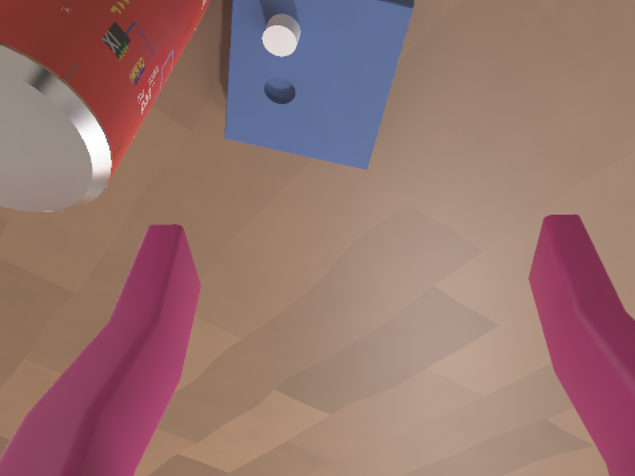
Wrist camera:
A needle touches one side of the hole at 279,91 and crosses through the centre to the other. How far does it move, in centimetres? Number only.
1.5

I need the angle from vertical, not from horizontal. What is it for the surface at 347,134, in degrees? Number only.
90

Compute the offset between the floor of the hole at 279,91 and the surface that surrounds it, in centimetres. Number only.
0.4

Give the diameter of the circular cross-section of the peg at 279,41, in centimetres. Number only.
1.4

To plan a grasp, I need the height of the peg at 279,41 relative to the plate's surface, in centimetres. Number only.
0.9

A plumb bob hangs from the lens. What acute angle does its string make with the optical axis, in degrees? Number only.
49

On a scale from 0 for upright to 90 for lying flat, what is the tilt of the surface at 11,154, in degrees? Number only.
90

